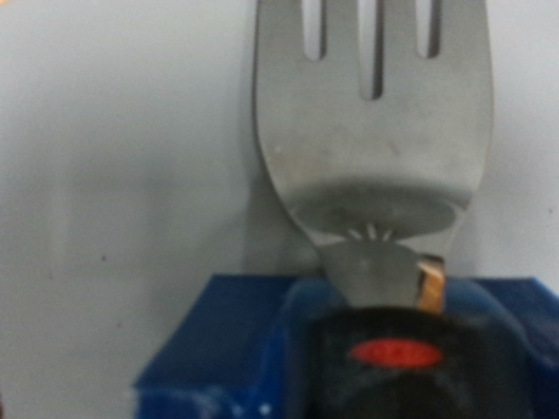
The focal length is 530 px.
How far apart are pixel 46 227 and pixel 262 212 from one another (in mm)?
40

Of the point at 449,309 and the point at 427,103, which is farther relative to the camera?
the point at 427,103

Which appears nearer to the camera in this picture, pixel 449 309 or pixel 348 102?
pixel 449 309

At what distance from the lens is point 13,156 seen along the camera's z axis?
10.1 cm

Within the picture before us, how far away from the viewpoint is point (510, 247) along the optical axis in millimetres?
94

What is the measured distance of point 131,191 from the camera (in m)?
0.098

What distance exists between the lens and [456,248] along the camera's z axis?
0.094m

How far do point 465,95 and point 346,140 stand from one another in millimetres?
22

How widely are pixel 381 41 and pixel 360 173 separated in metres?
0.026

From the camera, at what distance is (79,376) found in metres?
0.093

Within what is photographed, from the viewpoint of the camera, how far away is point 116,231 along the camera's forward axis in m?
0.097

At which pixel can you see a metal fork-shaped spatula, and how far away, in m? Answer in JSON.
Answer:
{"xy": [372, 123], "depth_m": 0.088}

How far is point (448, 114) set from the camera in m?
0.089

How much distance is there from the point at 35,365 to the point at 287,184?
0.054 meters

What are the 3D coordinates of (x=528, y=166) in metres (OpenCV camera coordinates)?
(0.043, -0.007, 0.096)

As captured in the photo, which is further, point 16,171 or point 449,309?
point 16,171

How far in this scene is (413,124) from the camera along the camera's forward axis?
0.088 meters

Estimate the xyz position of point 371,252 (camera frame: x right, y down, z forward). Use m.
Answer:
(0.012, 0.006, 0.076)
